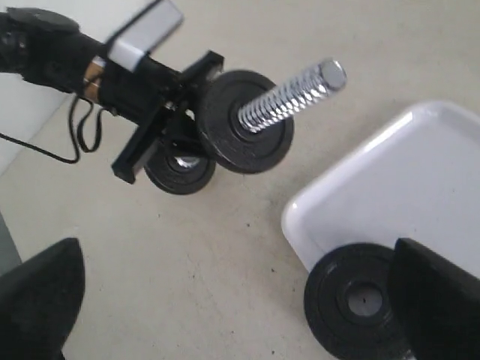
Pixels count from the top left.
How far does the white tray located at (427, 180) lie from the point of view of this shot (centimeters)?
32.4 centimeters

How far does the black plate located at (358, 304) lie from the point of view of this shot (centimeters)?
28.6 centimeters

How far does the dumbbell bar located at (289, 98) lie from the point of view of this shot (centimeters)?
24.8 centimeters

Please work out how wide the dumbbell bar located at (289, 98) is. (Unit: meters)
0.021 meters

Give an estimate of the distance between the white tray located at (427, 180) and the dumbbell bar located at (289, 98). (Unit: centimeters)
16.2 centimeters

